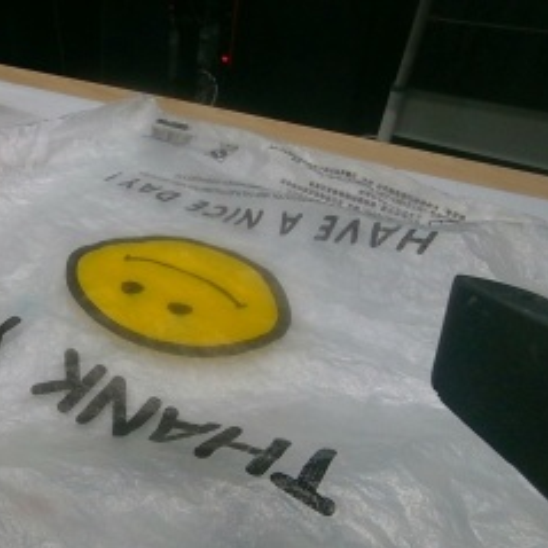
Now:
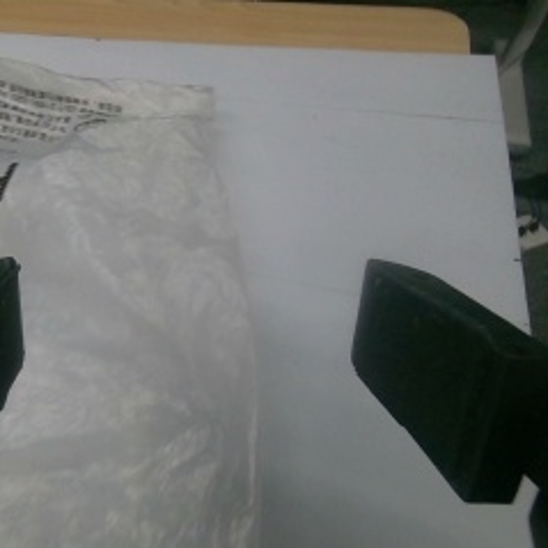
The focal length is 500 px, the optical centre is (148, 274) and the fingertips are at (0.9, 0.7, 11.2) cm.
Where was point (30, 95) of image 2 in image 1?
[394, 194]
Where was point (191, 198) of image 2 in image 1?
out of view
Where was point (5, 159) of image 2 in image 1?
[422, 228]
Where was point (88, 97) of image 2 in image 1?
[440, 204]
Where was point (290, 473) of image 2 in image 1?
out of view
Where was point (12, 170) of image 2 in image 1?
[433, 236]
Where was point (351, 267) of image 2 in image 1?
out of view
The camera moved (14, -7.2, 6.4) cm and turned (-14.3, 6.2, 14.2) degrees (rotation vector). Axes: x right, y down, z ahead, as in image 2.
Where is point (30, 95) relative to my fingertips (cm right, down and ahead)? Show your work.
Same point in image 1: (394, 194)
Lens distortion: small
With the camera's turn undone = (394, 194) rotated by (14.3, -6.2, -14.2) degrees = (305, 10)
Shift in x = 305 − 30 = 275 px
Pixels from centre = 305 − 148 = 157 px
Depth = (focal length × move right − pixels from centre × move ahead) ÷ shift = (500 × 14 − 157 × 6.4) ÷ 275 = (7000 − 1004.8) ÷ 275 = 5995.2 ÷ 275 = 21.8 cm
Right of the camera = (x − centre x) × depth ÷ focal length = (30 − 148) × 21.8 ÷ 500 = -5.1 cm
Down from the camera = (y − centre y) × depth ÷ focal length = (95 − 274) × 21.8 ÷ 500 = -7.8 cm
From the fingertips = (right, down, depth) − fingertips = (-5.1, -7.8, 21.8) − (0.9, 0.7, 11.2) = (-6.0, -8.5, 10.6) cm
Would the fingertips close on that exact spot? no
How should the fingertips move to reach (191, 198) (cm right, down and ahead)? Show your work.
Same point in image 1: out of view, so can't triangulate
Estimated depth ≈ 16.5 cm
Right of the camera = (x − centre x) × depth ÷ focal length = (191 − 148) × 16.5 ÷ 500 = 1.4 cm
Down from the camera = (y − centre y) × depth ÷ focal length = (198 − 274) × 16.5 ÷ 500 = -2.5 cm
From the fingertips = (right, down, depth) − fingertips = (1.4, -2.5, 16.5) − (0.9, 0.7, 11.2) = (0.5, -3.2, 5.3) cm
Would the fingertips close on that exact spot? no
